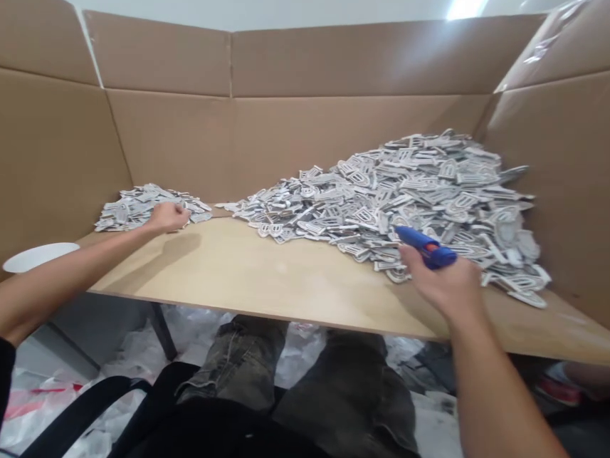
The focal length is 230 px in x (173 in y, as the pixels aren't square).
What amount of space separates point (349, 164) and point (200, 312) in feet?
3.263

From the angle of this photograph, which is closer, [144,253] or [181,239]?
[144,253]

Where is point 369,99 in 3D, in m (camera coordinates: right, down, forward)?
(0.173, -0.511, 0.785)

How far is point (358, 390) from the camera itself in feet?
1.472

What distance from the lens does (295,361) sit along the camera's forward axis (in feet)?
2.746

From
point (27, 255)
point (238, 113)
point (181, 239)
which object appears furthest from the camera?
point (238, 113)

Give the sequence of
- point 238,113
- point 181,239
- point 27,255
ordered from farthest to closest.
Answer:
point 238,113 → point 181,239 → point 27,255

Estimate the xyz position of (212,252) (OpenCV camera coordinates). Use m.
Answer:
(-0.219, 0.073, 0.501)

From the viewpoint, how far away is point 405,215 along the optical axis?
60.0cm

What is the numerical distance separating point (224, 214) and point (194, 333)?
715 millimetres

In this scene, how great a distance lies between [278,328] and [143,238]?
37.6 cm

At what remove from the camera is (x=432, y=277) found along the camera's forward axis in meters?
0.369

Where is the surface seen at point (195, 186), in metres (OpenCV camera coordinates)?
(-0.399, -0.210, 0.763)

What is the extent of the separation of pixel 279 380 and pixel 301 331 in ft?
0.783

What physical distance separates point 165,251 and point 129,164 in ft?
1.494

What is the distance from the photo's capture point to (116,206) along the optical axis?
1.696ft

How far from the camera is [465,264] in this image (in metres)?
0.368

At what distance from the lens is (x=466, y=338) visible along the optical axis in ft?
1.095

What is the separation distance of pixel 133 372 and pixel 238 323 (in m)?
0.658

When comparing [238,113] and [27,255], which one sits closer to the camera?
[27,255]

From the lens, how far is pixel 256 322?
1.518ft

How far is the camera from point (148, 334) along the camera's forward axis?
0.772 metres

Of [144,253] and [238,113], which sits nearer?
[144,253]
